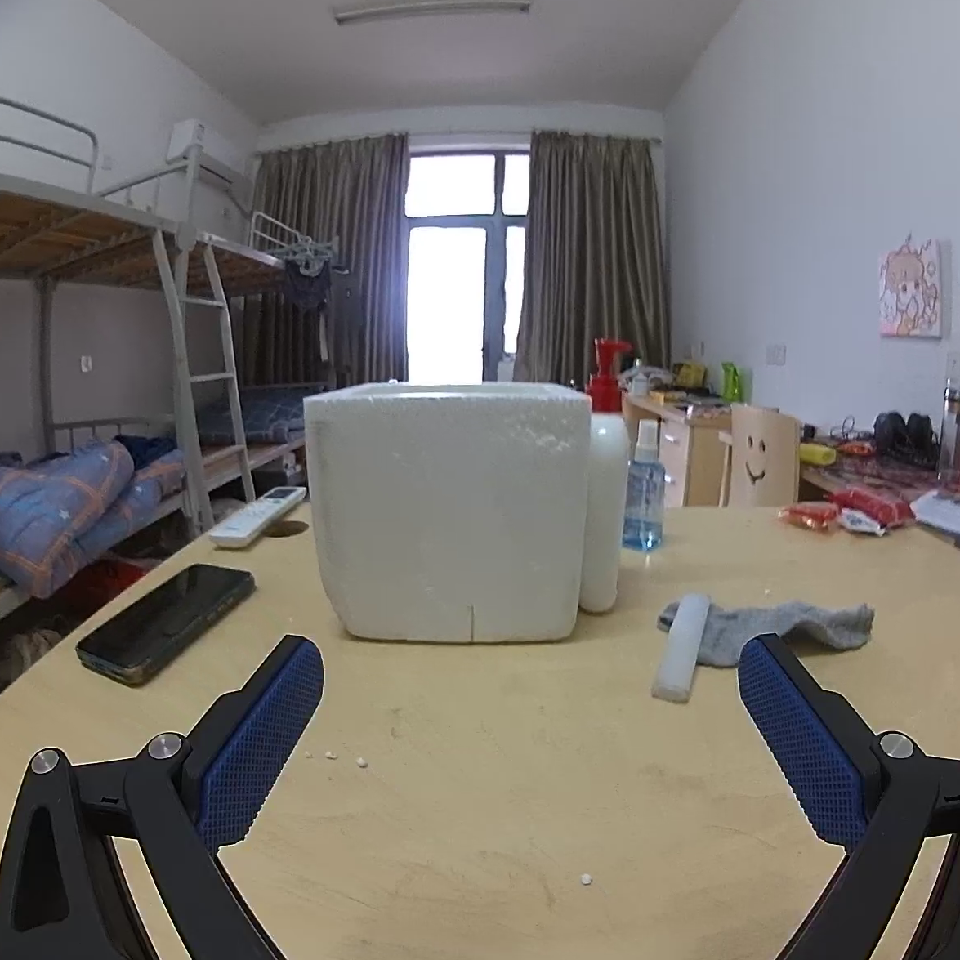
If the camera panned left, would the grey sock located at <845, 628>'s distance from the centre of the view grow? yes
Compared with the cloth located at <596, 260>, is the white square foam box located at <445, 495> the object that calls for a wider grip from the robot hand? no
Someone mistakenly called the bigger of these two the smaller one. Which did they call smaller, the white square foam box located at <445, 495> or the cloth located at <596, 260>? the cloth
